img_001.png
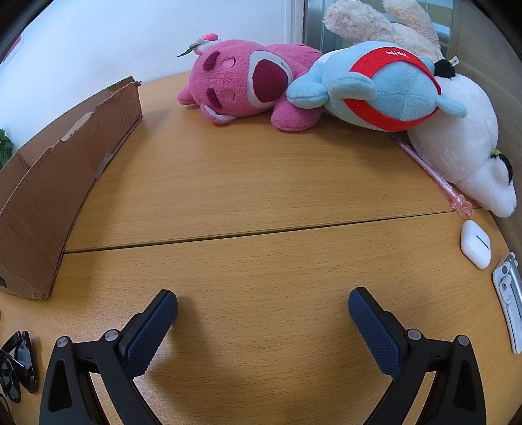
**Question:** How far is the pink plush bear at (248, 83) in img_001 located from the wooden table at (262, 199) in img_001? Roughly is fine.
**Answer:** Approximately 14 centimeters.

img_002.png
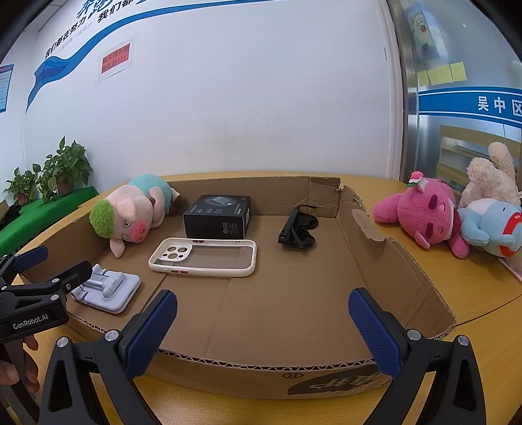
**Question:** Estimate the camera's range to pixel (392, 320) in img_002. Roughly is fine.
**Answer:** About 7 centimeters from the camera.

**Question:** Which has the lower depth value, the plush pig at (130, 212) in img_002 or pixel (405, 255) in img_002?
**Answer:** Pixel (405, 255) in img_002 is nearer.

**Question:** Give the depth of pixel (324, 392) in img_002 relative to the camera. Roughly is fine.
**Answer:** Looks like 9 centimeters.

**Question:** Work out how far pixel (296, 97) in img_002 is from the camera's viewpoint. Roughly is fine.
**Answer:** Approximately 76 centimeters.

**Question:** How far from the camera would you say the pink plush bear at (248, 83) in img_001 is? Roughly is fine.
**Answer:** I'd say 20 centimeters.

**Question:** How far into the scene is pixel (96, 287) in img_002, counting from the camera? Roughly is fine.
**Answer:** Roughly 19 centimeters from the viewpoint.

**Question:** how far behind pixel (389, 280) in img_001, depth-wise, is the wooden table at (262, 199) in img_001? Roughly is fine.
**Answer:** My estimate is 5 centimeters.

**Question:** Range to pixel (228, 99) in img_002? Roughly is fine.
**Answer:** It's 79 centimeters away.

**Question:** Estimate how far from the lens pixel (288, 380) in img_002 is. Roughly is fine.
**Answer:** Depth: 8 centimeters.

